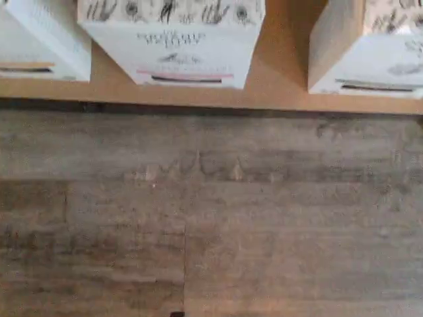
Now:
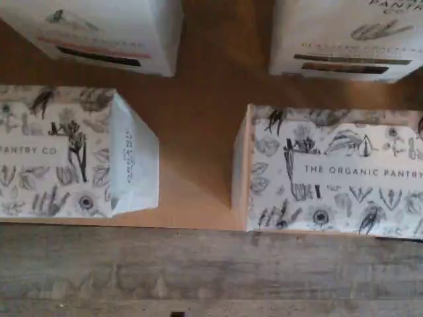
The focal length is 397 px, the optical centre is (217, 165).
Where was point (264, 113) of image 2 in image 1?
out of view
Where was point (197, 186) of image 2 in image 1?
[277, 72]
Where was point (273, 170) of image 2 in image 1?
out of view
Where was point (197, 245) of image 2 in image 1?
[268, 136]
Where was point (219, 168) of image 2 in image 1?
[295, 56]
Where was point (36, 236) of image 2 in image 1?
[130, 128]
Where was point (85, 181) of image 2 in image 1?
out of view
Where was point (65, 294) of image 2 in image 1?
[157, 176]
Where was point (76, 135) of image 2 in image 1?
out of view
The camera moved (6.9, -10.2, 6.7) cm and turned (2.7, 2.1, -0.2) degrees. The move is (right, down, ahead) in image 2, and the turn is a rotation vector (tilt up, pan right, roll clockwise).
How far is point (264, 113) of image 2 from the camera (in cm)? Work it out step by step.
Match in image 1: out of view, so can't triangulate
Depth ≈ 19.7 cm
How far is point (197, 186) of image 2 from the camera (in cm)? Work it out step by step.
Match in image 1: (277, 72)
Lens distortion: small
Corrected for the turn = (277, 72) rotated by (-2.7, -2.1, 0.2) degrees = (262, 92)
Disparity in y = 92 - 186 = -94 px
Pixels from centre = 92 - 165 = -73 px
Depth = (focal length × move down - pixels from centre × move ahead) / disparity = (397 × (-10.2) - (-73) × 6.7) / (-94) = (-4049.4 - (-489.1)) / (-94) = -3560.3 / (-94) = 37.9 cm
